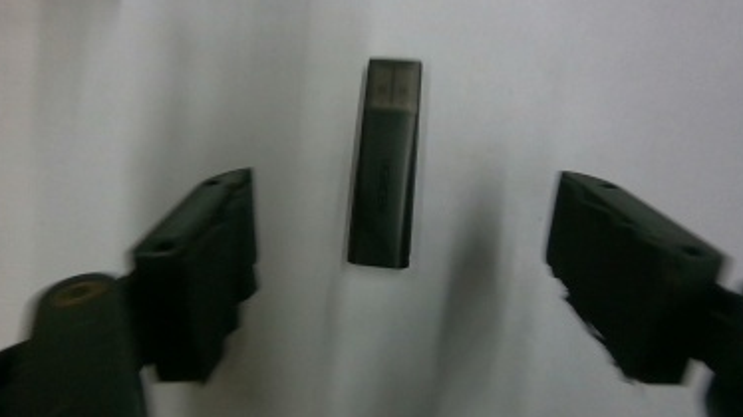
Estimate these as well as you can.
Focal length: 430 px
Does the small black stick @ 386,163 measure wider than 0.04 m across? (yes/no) no
